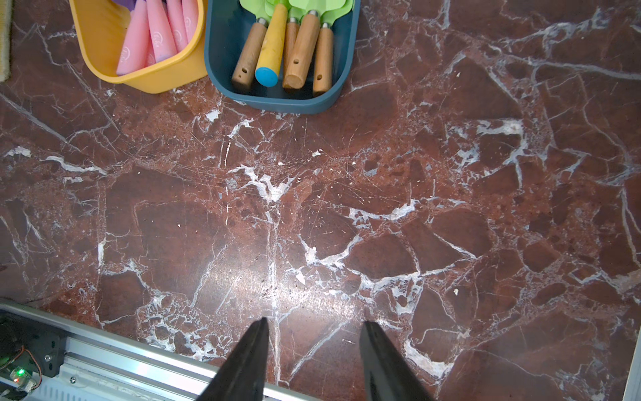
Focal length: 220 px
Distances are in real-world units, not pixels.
<question>How far is the point at 238,151 to the point at 264,327?</question>
<answer>about 26.9 cm</answer>
<question>How far is the point at 126,337 to the point at 542,313?</question>
<answer>about 57.9 cm</answer>
<question>How far is the point at 359,224 to the point at 180,219?</question>
<answer>about 25.9 cm</answer>
<question>In terms of distance from the camera, by what margin does the point at 542,313 exceed the point at 264,327?</question>
<answer>about 18.3 cm</answer>
<question>I want to know how far the point at 383,61 is from the camera.</question>
<answer>about 29.0 cm</answer>
<question>I need to know which is nearer the camera, the point at 126,337 or the point at 359,224.</question>
<answer>the point at 359,224</answer>
